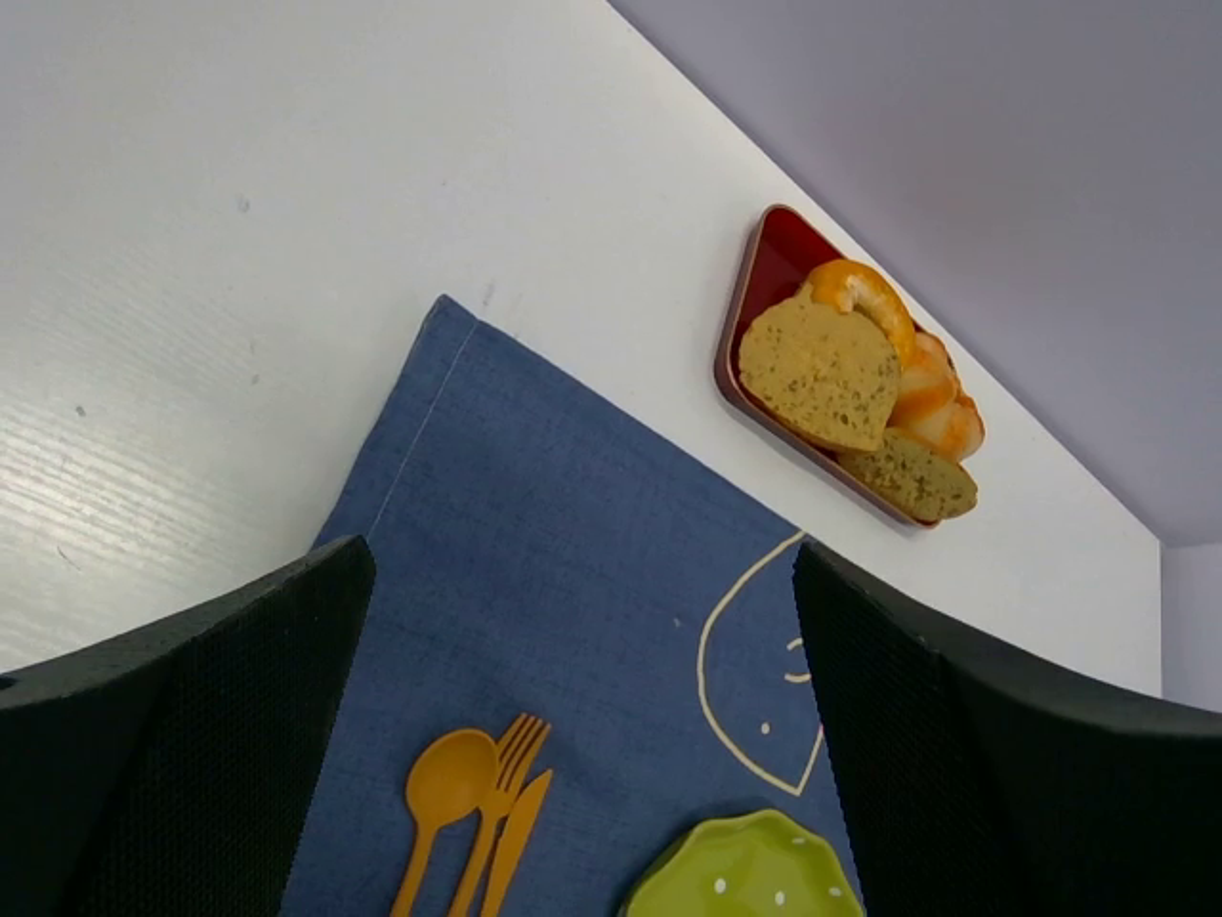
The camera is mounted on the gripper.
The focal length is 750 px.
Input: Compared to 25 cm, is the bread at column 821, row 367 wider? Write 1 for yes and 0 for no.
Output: 0
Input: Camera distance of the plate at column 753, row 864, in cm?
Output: Approx. 41.6 cm
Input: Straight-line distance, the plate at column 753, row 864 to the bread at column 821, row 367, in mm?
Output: Approx. 299 mm
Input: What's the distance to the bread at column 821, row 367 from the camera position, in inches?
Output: Approx. 19.0 in
